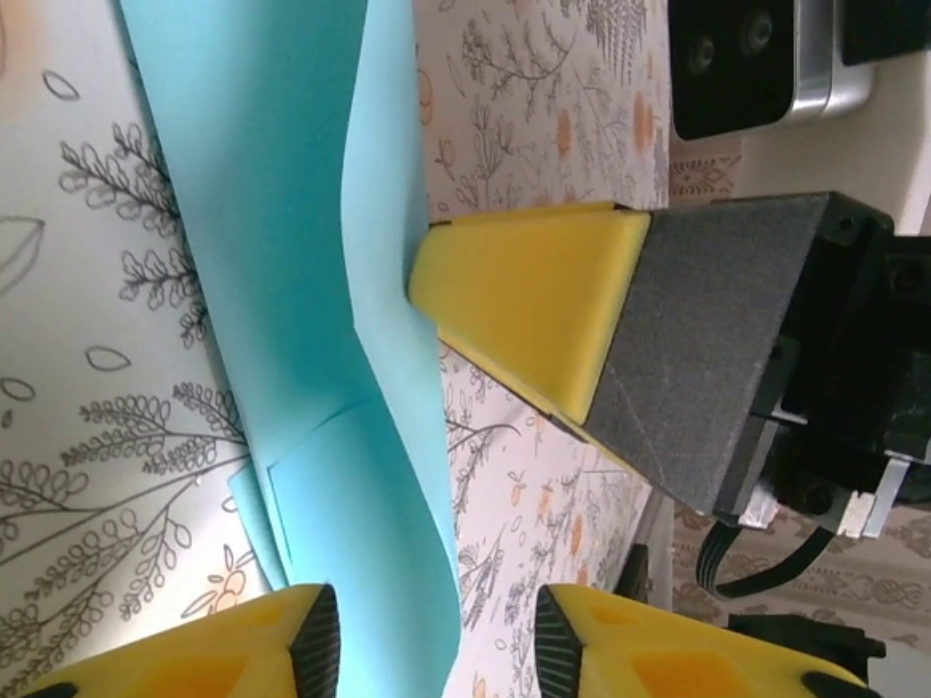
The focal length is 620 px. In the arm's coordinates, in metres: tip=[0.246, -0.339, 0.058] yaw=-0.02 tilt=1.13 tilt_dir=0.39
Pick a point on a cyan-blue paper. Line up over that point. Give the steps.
Cyan-blue paper: pixel (301, 192)
Where the gripper would land: (227, 565)
Error right in the image ≈ 0.006 m
Error up in the image ≈ 0.066 m
Image right, in the arm's axes = (cos(yaw), sin(yaw)) = (cos(-0.02), sin(-0.02)) = (1.000, -0.020)
Image up, in the arm's axes = (-sin(yaw), cos(yaw)) = (0.020, 1.000)
Move = error right × image right + error up × image up = 0.006 × (1.000, -0.020) + 0.066 × (0.020, 1.000) = (0.007, 0.066) m
Target = tip + move = (0.246, -0.339) + (0.007, 0.066) = (0.253, -0.273) m
Length of the move = √(0.007² + 0.066²) = 0.066 m
Already lined up (within 0.02 m)? 0.066 ≥ 0.02, so no
